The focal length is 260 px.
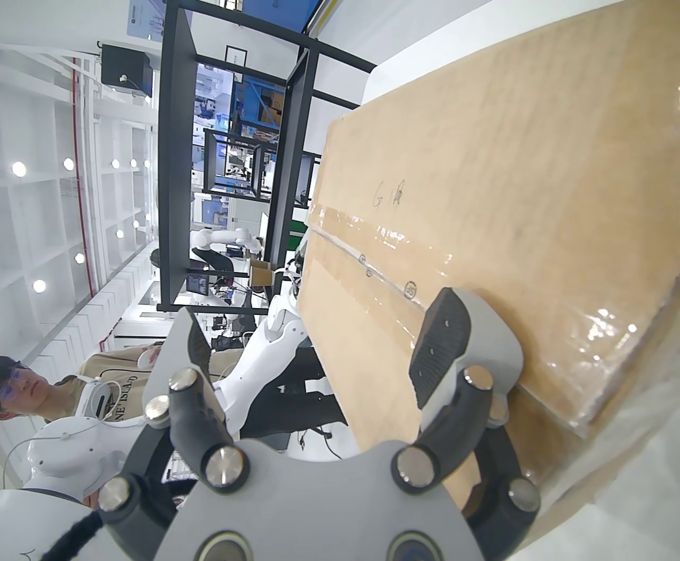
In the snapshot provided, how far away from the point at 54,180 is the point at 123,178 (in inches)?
45.09

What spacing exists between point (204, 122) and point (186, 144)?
3137 millimetres

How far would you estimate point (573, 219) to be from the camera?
0.235 feet

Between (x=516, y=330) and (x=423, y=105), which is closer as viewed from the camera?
(x=516, y=330)

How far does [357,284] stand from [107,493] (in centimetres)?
16.8

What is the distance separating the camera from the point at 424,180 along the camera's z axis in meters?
0.130

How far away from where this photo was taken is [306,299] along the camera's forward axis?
1.064ft

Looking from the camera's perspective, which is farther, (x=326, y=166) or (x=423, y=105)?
(x=326, y=166)

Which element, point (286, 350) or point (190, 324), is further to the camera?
point (286, 350)

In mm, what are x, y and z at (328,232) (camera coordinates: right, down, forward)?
(-6, -46, 263)

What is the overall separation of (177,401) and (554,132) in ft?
0.463

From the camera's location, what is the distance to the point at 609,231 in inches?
2.49

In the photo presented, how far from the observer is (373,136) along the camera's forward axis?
18.6 cm

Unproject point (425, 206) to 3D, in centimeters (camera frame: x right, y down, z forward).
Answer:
(4.6, -3.6, 12.7)

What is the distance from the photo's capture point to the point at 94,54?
2.478 meters

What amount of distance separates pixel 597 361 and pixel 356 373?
0.146 metres

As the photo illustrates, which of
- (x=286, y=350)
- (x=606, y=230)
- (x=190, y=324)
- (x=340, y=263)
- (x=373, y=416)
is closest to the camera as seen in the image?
(x=606, y=230)

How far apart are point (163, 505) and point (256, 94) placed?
420.3cm

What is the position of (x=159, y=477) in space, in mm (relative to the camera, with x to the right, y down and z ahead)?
(-47, 53, 66)

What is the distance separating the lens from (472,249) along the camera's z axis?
3.97 inches

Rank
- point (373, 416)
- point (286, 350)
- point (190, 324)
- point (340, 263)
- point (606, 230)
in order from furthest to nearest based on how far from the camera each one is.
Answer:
1. point (286, 350)
2. point (340, 263)
3. point (373, 416)
4. point (190, 324)
5. point (606, 230)

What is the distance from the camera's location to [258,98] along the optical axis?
3.307 metres

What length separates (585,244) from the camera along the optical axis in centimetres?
6.9
